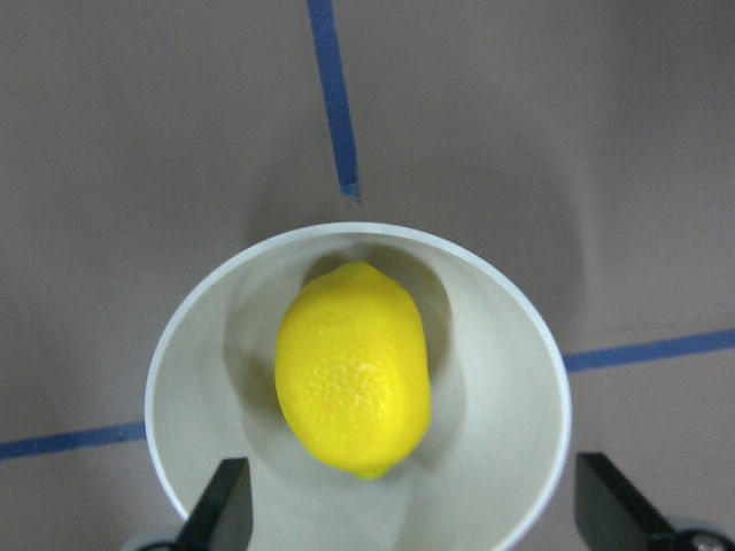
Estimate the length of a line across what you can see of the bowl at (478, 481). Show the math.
True size ~ 14.6 cm
Edge pixels: (147, 386), (567, 386)
Apparent size = 567 - 147 = 420 px
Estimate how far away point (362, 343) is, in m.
0.20
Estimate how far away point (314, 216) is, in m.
0.24
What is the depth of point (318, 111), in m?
0.23
